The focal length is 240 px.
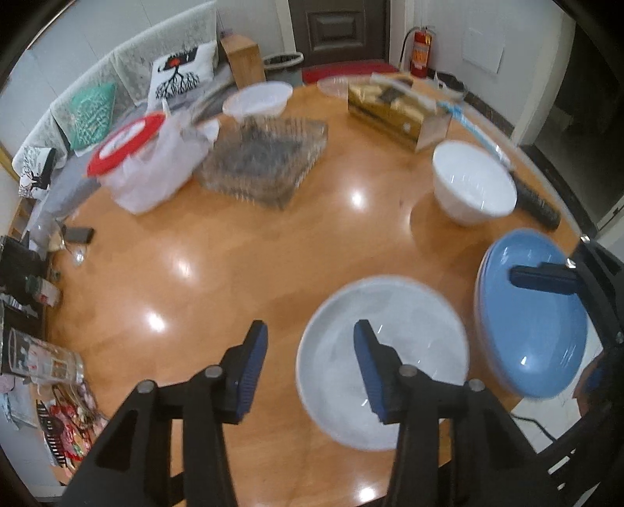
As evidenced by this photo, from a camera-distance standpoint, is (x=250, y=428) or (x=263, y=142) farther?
(x=263, y=142)

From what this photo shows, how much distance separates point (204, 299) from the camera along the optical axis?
260 millimetres

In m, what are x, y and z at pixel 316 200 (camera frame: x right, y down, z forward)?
(0.007, -0.081, 0.301)

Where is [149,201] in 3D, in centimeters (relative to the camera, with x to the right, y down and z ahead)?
(-24.6, -9.5, 29.5)

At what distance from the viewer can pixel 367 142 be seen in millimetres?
344

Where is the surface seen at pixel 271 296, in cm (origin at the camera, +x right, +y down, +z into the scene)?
(-4.2, 3.6, 25.4)

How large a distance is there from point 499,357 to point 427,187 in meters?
0.240

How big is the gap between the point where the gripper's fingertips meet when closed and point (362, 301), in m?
0.055

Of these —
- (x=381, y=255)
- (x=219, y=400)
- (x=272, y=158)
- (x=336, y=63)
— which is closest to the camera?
(x=219, y=400)

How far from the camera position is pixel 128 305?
26.6 centimetres

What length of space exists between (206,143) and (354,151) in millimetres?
245

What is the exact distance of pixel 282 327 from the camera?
0.238 m

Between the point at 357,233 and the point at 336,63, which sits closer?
the point at 357,233

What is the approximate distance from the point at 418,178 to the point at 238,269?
10.80 inches

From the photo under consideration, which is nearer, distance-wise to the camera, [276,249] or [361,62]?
[276,249]

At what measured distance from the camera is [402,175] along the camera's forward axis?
0.308m

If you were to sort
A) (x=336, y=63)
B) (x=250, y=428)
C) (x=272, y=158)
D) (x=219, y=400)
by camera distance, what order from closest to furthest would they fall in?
1. (x=219, y=400)
2. (x=250, y=428)
3. (x=272, y=158)
4. (x=336, y=63)

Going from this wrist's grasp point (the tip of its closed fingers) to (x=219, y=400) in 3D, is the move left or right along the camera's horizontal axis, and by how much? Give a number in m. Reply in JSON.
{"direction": "left", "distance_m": 0.031}

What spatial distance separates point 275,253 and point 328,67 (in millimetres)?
2055

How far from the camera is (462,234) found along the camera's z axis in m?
0.260

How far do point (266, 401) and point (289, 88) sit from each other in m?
0.529

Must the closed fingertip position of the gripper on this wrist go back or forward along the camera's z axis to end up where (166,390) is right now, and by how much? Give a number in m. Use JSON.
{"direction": "back", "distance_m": 0.061}

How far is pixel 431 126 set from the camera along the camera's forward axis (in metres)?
0.287

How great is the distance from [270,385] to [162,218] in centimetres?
29.8

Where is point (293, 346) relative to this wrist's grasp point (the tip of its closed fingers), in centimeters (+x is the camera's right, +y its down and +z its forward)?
(-1.7, 4.8, 9.8)

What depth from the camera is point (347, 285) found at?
0.250 m

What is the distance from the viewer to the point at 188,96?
0.801 metres
